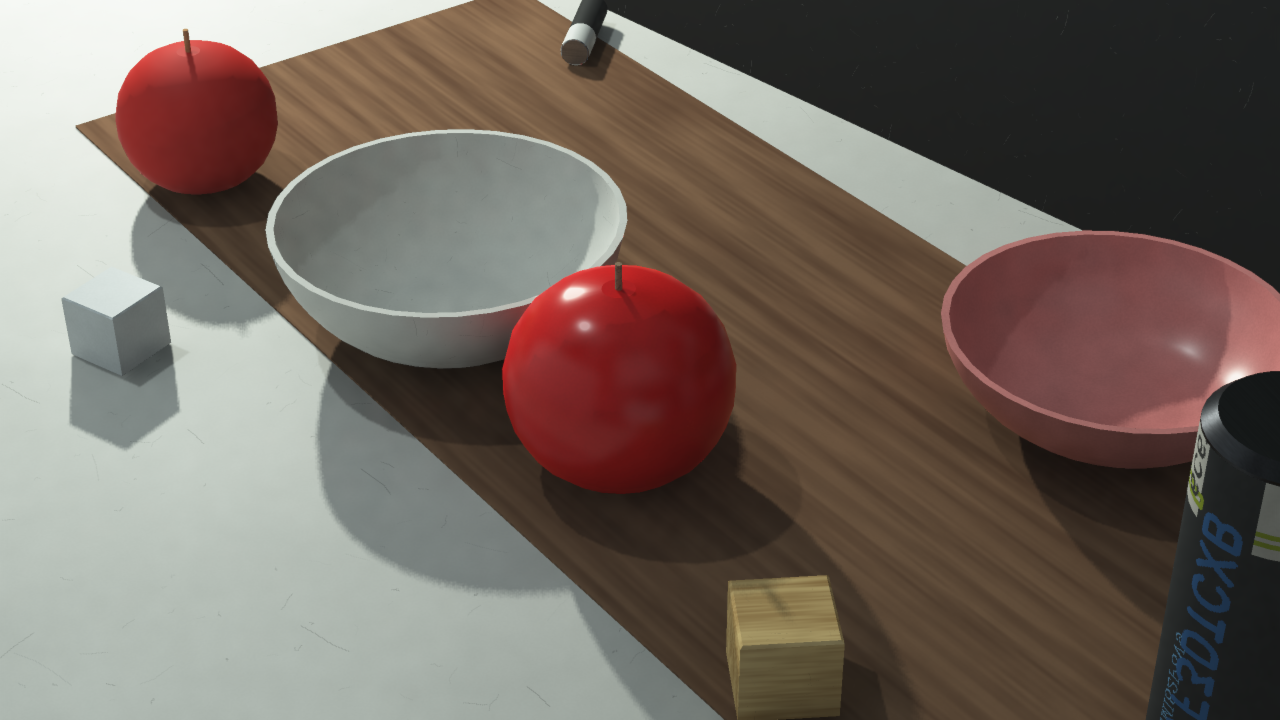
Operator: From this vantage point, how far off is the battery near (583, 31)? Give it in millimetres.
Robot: 1060 millimetres
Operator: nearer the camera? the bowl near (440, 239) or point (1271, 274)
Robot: The bowl near (440, 239)
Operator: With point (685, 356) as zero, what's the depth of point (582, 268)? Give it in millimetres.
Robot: 131 millimetres
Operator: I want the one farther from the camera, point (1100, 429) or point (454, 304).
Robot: Point (454, 304)
